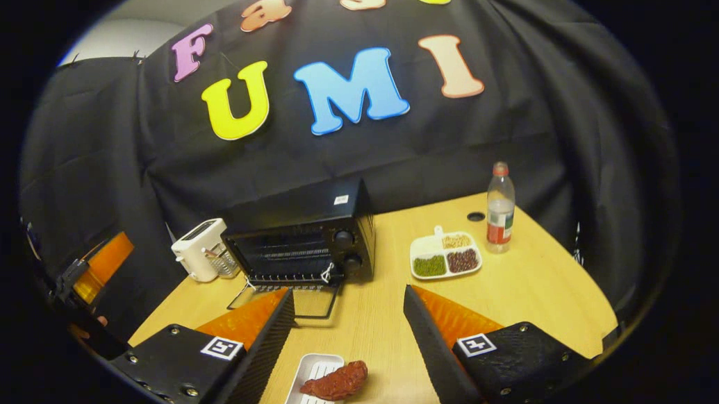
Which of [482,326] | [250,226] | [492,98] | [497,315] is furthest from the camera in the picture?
[492,98]

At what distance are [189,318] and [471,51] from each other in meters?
1.283

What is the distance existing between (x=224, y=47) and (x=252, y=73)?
25.2 centimetres

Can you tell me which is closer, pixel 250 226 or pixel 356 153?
pixel 250 226

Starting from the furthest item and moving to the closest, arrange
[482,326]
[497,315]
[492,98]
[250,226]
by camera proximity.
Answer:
[492,98] → [250,226] → [497,315] → [482,326]

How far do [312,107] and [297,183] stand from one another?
0.983 ft

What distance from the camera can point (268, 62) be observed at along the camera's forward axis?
597 mm

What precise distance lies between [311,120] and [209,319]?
28.98 inches

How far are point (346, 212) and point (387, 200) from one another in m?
0.351

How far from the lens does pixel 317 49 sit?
57.4 centimetres

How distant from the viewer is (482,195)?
708 mm

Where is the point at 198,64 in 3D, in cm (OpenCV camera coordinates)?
(-68.2, -67.1, 58.5)

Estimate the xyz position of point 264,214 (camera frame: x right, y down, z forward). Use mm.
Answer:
(-235, 35, 518)

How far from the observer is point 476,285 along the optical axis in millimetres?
355

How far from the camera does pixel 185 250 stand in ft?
1.661

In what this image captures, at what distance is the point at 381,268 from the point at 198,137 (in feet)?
2.905

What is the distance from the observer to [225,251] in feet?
1.873

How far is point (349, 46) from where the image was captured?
0.564 m

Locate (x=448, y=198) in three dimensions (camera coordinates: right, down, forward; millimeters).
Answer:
(304, -11, 722)

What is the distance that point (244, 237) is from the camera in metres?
0.445

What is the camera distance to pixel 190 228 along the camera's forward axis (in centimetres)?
85.3

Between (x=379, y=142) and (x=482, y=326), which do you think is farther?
(x=379, y=142)
